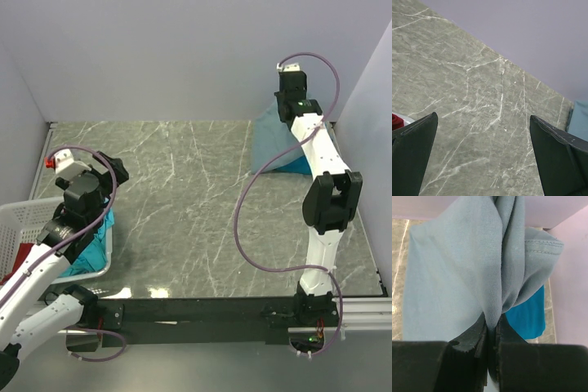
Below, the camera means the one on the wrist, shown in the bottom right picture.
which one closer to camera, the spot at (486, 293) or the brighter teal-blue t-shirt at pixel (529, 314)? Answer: the spot at (486, 293)
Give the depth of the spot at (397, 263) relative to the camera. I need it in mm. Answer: about 319 mm
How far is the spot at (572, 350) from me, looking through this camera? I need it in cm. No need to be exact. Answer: about 3 cm
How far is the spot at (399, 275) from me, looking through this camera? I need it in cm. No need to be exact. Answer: about 32 cm
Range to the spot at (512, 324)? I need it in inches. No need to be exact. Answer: about 14 in
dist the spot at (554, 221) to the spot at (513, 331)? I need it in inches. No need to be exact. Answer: about 16 in
